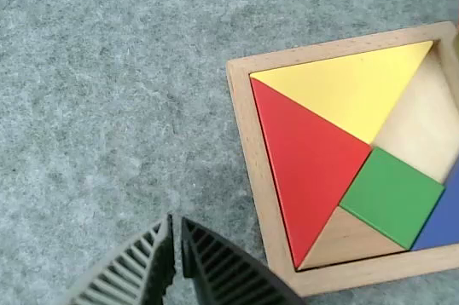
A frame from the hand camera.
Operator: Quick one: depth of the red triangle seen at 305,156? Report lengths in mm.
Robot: 171 mm
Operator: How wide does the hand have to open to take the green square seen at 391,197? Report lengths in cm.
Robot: 3.4 cm
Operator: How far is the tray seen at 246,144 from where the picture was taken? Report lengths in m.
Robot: 0.174 m
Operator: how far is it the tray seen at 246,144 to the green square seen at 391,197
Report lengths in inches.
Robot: 2.6 in
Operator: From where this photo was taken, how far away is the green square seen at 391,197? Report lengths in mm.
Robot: 167 mm
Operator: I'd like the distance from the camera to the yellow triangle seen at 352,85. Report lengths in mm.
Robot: 178 mm
